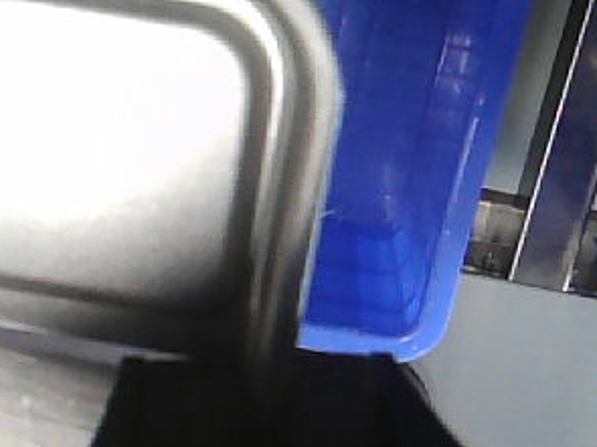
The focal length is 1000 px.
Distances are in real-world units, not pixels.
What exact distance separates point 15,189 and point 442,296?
489 millimetres

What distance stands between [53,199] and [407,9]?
21.41 inches

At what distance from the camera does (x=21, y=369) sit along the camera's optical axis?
130mm

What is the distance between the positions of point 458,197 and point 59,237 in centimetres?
39.7

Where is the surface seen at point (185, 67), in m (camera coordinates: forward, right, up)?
(0.113, -0.013, 0.018)

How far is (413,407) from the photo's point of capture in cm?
10.4

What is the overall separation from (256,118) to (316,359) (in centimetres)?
2.8

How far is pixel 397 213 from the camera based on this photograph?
0.650 m

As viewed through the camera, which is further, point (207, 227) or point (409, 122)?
point (409, 122)

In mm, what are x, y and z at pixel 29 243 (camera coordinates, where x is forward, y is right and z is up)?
(122, -33, -3)

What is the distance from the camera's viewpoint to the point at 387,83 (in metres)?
0.650

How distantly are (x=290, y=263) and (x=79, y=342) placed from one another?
0.030 metres

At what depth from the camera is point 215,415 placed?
10.0 cm

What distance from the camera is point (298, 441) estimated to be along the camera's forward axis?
3.93 inches

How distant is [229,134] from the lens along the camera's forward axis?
117 millimetres

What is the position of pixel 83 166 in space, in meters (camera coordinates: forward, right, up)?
(0.119, -0.026, 0.007)

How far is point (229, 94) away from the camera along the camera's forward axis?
0.115m

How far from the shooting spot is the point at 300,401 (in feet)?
0.350
